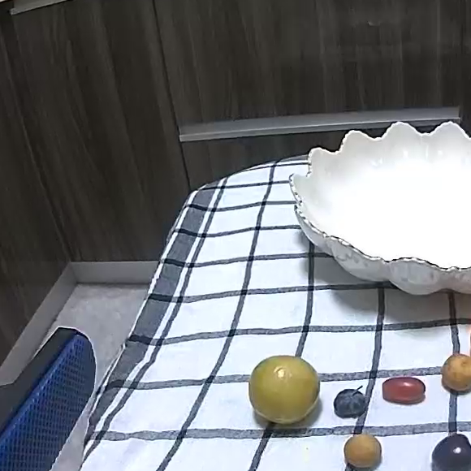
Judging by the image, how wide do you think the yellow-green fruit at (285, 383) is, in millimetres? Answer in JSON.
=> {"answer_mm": 44}
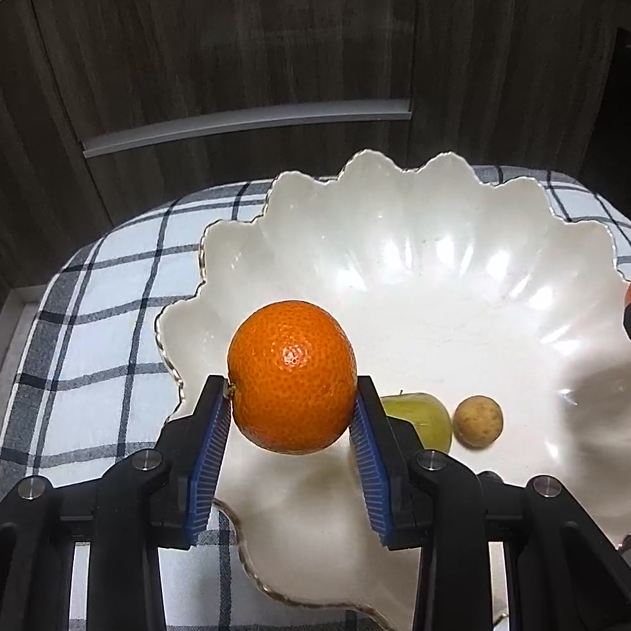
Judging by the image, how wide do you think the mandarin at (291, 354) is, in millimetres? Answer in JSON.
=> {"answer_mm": 33}
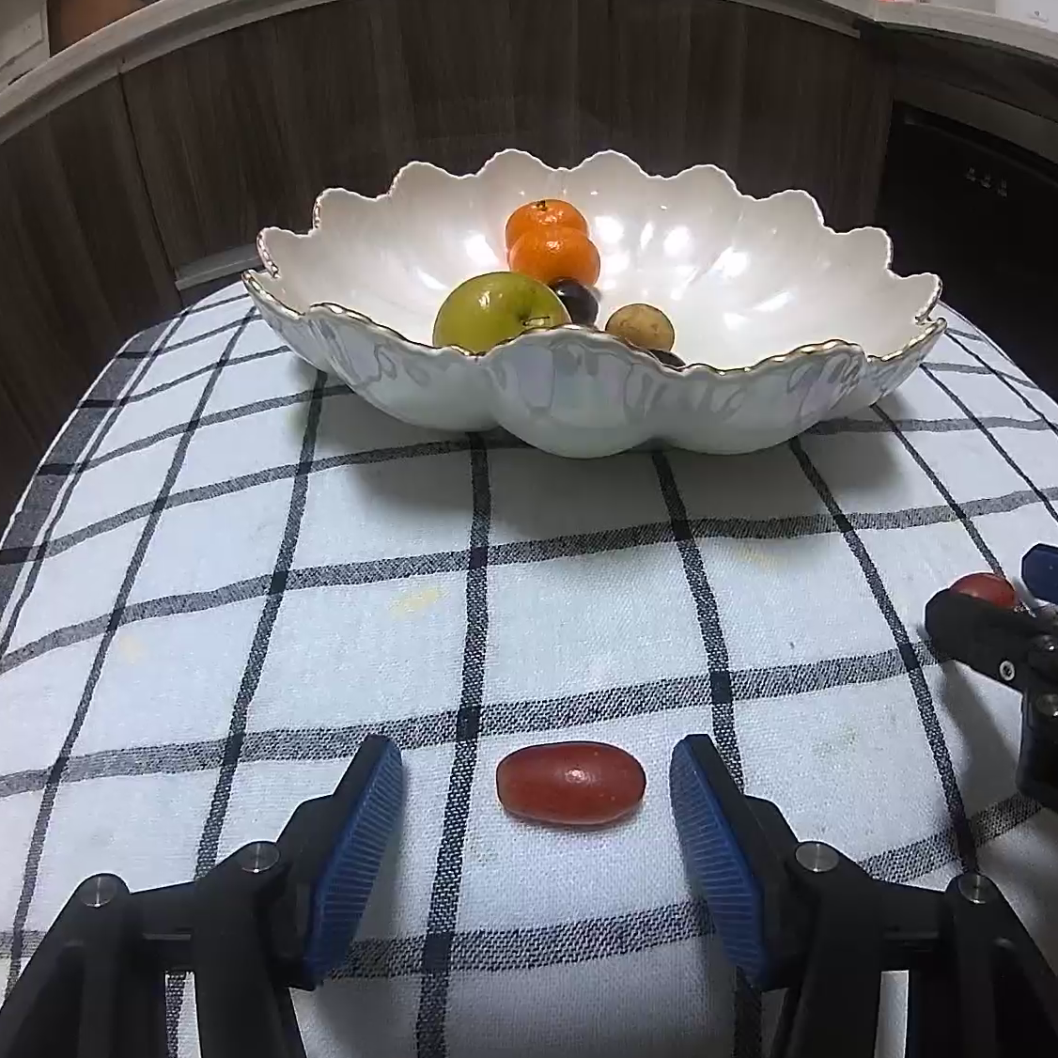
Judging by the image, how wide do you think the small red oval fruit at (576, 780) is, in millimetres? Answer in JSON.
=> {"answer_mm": 17}
